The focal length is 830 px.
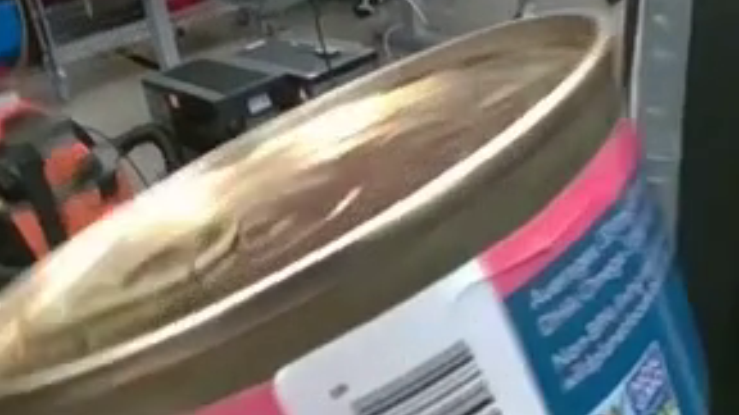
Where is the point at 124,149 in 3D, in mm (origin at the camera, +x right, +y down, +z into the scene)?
(-743, -179, 2458)

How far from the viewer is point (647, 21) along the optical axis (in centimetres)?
139.7

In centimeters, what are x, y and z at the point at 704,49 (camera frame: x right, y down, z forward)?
(46.7, -22.1, 134.5)

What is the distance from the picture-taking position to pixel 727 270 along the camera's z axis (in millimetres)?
1456

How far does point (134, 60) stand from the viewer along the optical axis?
404.5 centimetres

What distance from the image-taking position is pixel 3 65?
149.99 inches

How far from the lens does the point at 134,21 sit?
165.93 inches

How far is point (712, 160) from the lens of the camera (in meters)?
1.402

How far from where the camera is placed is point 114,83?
365.3 cm

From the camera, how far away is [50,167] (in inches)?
78.41

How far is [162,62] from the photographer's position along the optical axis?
11.063ft

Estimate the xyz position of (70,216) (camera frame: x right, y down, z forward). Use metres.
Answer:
(-0.756, 0.018, 2.017)
